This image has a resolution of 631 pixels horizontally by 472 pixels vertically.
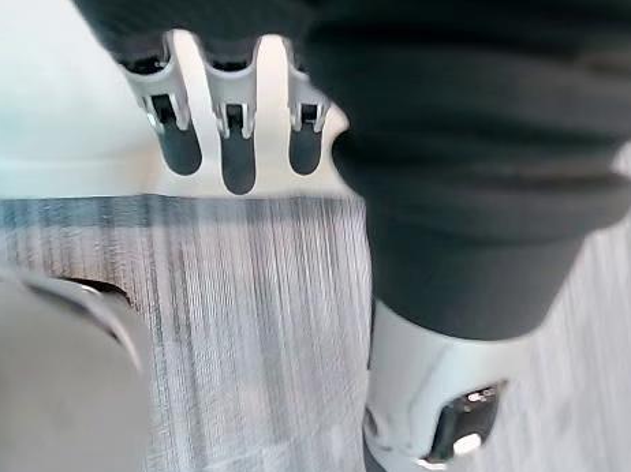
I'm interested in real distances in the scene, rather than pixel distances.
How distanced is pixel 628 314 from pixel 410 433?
1139 mm

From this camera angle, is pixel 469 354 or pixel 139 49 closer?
pixel 469 354

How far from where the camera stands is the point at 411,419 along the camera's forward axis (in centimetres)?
7.6

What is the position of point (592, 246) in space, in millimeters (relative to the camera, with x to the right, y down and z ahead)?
(596, 26, 948)

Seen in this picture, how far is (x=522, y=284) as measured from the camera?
0.204 feet

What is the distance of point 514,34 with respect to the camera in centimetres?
5.0

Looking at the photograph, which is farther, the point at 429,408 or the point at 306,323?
the point at 306,323

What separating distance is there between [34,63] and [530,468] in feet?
3.027

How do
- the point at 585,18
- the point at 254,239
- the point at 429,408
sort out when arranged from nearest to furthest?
the point at 585,18 < the point at 429,408 < the point at 254,239

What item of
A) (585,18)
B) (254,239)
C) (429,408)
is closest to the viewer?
(585,18)

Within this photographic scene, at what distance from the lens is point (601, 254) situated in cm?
96.0

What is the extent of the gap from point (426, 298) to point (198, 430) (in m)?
0.543

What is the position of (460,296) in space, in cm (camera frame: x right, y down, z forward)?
(2.2, 0.9, 6.5)

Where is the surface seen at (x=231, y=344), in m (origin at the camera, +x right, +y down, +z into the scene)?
(-0.117, 0.150, 0.558)

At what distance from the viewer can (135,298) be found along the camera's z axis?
51.4 centimetres

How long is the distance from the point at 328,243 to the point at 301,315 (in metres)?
0.122

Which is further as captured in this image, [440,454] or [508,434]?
[508,434]

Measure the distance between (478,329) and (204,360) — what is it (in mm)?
526

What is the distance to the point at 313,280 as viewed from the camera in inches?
24.83

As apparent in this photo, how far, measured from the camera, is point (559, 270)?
0.064 meters

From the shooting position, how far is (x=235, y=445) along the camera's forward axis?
0.536 m

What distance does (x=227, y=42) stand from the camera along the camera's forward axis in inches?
2.87
